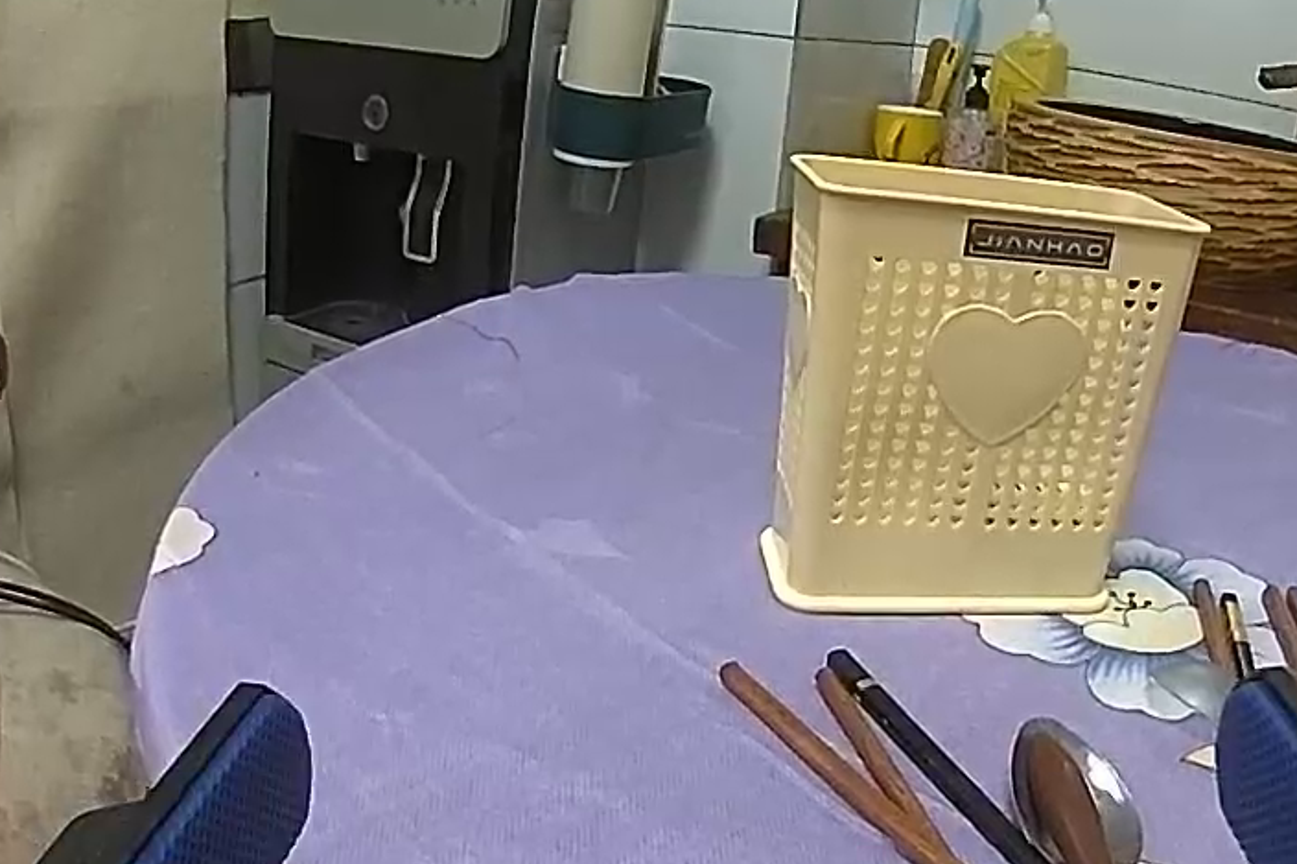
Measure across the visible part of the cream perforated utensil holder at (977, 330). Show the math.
Real size ≈ 13.7 cm
Edge pixels: (784, 378), (1153, 415)
Size in the image = √((1153 − 784)² + (415 − 378)²) = 371 px
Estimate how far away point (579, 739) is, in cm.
31.8
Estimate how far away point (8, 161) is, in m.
0.84
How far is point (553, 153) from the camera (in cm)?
106.0
